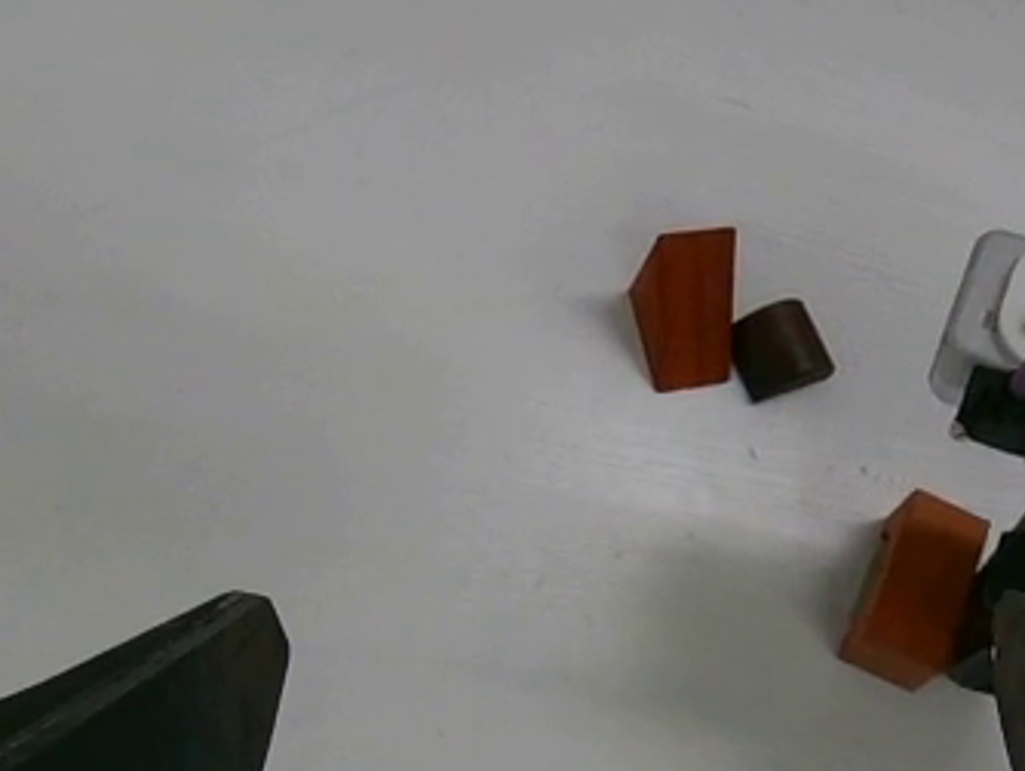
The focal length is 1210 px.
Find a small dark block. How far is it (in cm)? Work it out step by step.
Pixel: (781, 348)
Edges: (756, 310), (797, 392)
Size in pixels = √((797 - 756)² + (392 - 310)²) = 92 px
True size ≈ 3.3 cm
Distance = focal length · true size / size in pixels = 1210 · 3.3 / 92 = 43.4 cm
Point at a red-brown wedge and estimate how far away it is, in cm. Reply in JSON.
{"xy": [682, 308], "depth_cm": 41.3}
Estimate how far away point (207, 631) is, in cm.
13.0
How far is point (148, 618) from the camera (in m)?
0.355
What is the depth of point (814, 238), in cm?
46.4
